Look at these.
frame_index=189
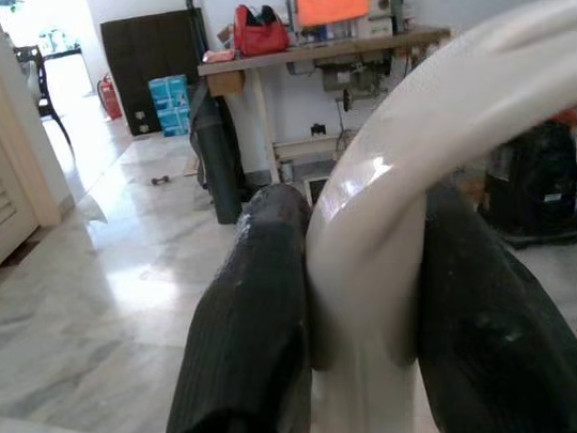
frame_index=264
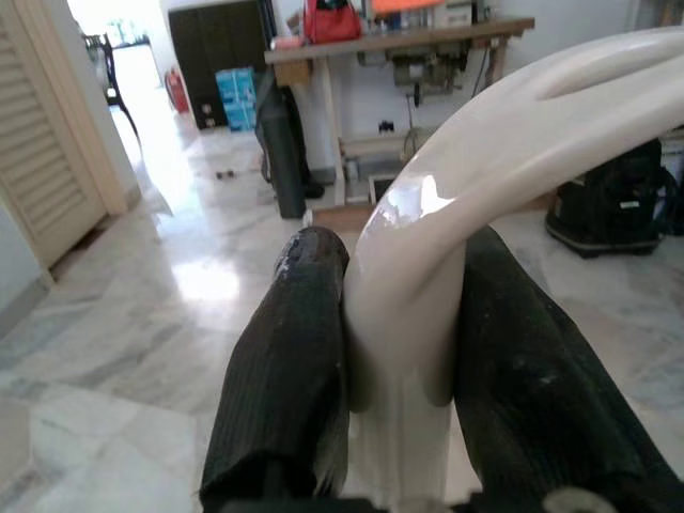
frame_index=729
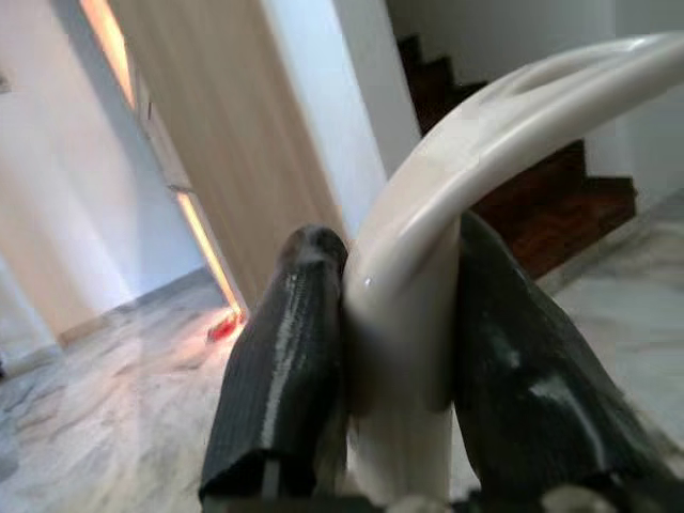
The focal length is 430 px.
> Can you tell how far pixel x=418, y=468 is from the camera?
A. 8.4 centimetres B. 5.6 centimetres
A
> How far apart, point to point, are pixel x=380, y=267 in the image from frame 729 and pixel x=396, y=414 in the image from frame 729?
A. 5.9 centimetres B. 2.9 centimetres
B
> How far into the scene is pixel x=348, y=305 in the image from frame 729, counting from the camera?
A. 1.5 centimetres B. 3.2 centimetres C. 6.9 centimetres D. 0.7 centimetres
C
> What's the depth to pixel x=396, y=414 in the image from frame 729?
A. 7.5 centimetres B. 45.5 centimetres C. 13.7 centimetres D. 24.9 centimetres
A
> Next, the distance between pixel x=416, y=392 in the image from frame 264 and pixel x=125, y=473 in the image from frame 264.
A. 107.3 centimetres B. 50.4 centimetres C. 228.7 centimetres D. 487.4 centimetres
A
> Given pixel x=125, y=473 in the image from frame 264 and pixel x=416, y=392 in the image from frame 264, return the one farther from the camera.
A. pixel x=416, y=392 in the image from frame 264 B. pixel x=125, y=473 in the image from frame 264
B
